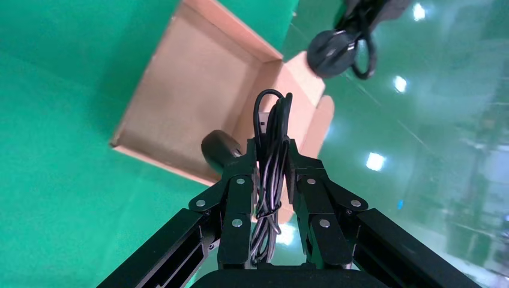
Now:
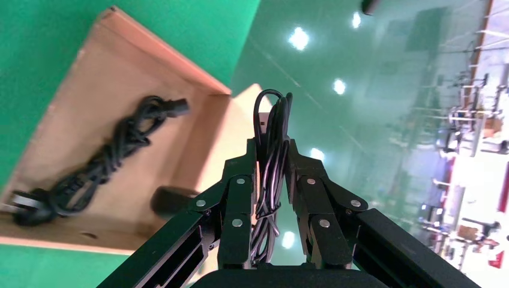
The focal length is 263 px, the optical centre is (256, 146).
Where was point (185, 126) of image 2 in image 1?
[244, 89]
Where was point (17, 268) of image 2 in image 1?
[124, 182]
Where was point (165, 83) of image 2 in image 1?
[229, 51]
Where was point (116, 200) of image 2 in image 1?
[190, 144]
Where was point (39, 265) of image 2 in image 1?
[137, 184]
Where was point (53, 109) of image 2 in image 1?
[149, 65]
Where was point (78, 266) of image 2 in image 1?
[161, 192]
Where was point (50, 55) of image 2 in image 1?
[149, 24]
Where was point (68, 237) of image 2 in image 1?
[157, 161]
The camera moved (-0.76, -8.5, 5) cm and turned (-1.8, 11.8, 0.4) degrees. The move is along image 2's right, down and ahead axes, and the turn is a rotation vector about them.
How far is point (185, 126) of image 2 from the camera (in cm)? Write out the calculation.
In image 1: (244, 89)
Lens distortion: small
Without the rotation = (244, 89) rotated by (1.8, -11.8, -0.4) degrees = (188, 79)
Parallax in y = 79 - 126 = -47 px
Pixels from centre = 79 - 146 = -67 px
Depth = (focal length * move down - pixels from centre * move ahead) / parallax = (263 * (-8.5) - (-67) * 5) / (-47) = (-2235.5 - (-335)) / (-47) = -1900.5 / (-47) = 40.4 cm
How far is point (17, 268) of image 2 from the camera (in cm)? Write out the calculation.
In image 1: (124, 182)
Lens distortion: small
Without the rotation = (124, 182) rotated by (1.8, -11.8, -0.4) degrees = (48, 179)
Parallax in y = 179 - 268 = -89 px
Pixels from centre = 179 - 146 = 33 px
Depth = (focal length * move down - pixels from centre * move ahead) / parallax = (263 * (-8.5) - 33 * 5) / (-89) = (-2235.5 - 165) / (-89) = -2400.5 / (-89) = 27.0 cm
